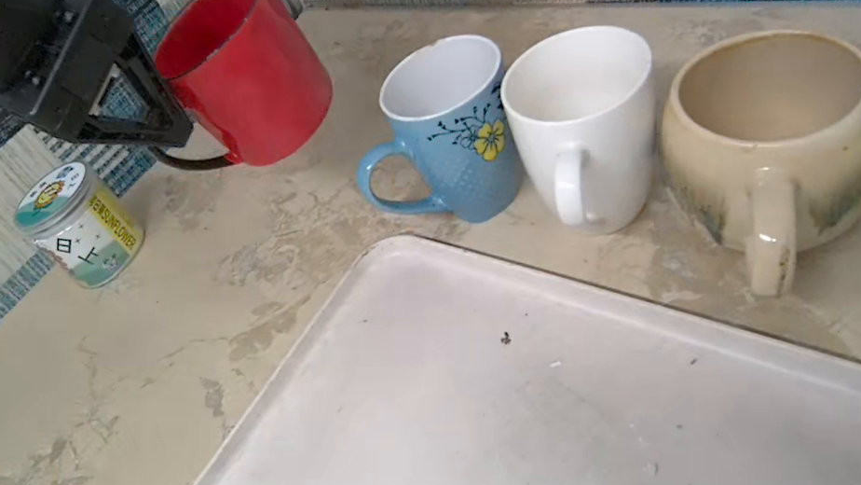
[request] can you tell me if the yellow flower at pixel (492, 138) is down or up from the small jar at pixel (76, 220) in the picture?
[reply] Up.
[request] If the robot picked up the red mug at pixel (244, 73) and carried it over to the small jar at pixel (76, 220), would it move up or down in the image?
[reply] Down.
[request] What horizontal direction, left or right, takes the yellow flower at pixel (492, 138) to the red mug at pixel (244, 73) in this picture?
[reply] Left.
[request] Would getting the small jar at pixel (76, 220) to the red mug at pixel (244, 73) involve moving it closer to the camera or farther from the camera?
[reply] Closer.
[request] Hey, quick question: would the small jar at pixel (76, 220) be too wide for the gripper if the fingers open to 4 inches? (Y/N)
[reply] N.
[request] Against the small jar at pixel (76, 220), is the yellow flower at pixel (492, 138) positioned right or left in this shot?
[reply] Right.
